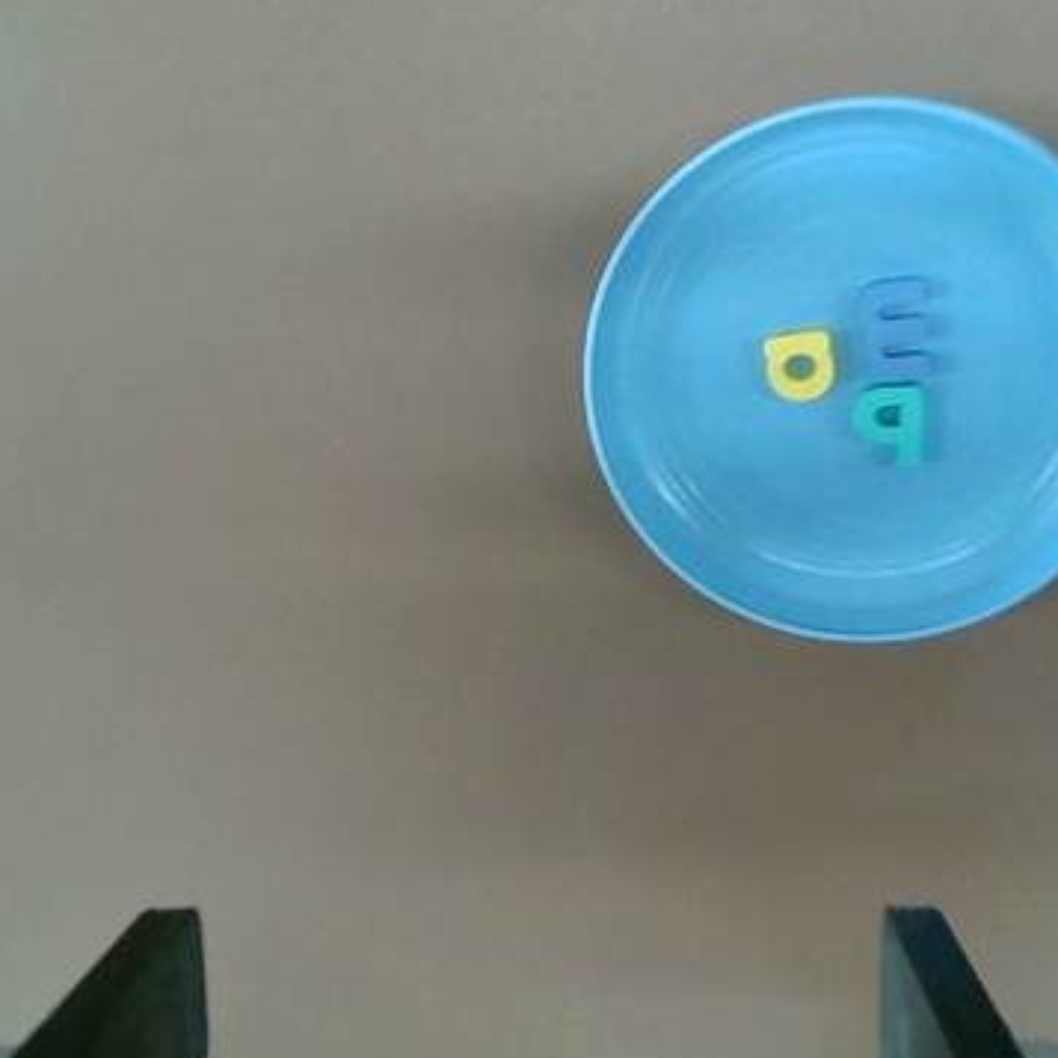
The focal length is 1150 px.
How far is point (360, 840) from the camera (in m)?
0.546
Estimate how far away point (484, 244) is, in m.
0.427
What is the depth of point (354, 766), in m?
0.529
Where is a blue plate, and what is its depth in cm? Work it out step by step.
Location: (878, 345)
Edge pixels: (872, 99), (872, 641)
Size in the image = 641 - 99 = 542 px
Physical size ~ 19.5 cm
Depth = focal length * physical size / size in the image = 1150 * 19.5 / 542 = 41.4 cm
